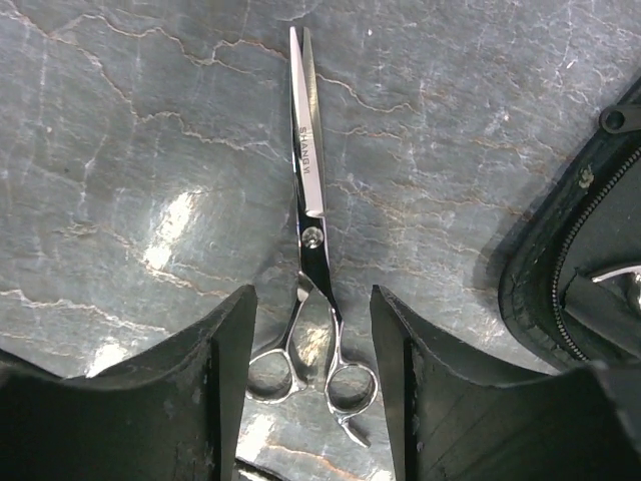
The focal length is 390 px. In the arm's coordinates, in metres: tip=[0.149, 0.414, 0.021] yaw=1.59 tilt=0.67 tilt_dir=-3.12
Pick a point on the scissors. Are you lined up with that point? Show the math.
Scissors: at (312, 276)
Spot straight below the gripper: (313, 291)
Error right in the picture ≈ -0.001 m
Error up in the picture ≈ 0.007 m
Picture right, in the arm's axes = (cos(yaw), sin(yaw)) = (cos(1.59), sin(1.59)) = (-0.019, 1.000)
Picture up, in the arm's axes = (-sin(yaw), cos(yaw)) = (-1.000, -0.019)
Move = error right × picture right + error up × picture up = -0.001 × (-0.019, 1.000) + 0.007 × (-1.000, -0.019) = (-0.007, -0.001) m
Target = tip + move = (0.149, 0.414) + (-0.007, -0.001) = (0.142, 0.413) m
Distance to move = √((-0.007)² + (-0.001)²) = 0.007 m
Lined up (within 0.02 m)? 0.007 < 0.02, so yes
